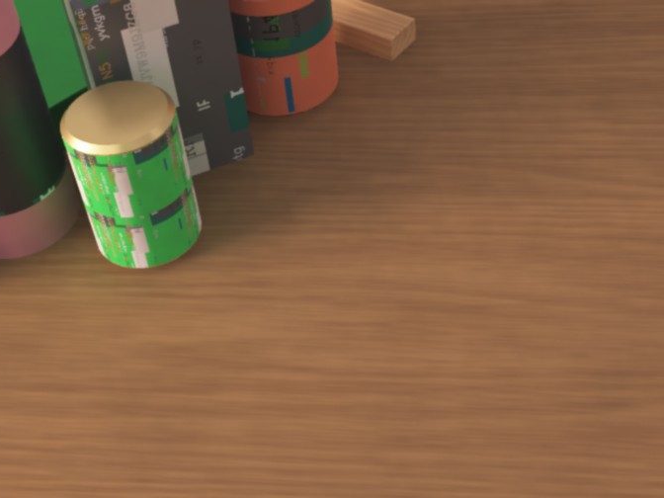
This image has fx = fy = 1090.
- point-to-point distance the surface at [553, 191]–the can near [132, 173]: 12 inches
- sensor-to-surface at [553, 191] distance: 30 inches
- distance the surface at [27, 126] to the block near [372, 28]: 12 inches
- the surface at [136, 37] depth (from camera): 28 inches
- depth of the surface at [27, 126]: 28 inches
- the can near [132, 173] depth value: 27 inches
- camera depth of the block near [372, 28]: 35 inches
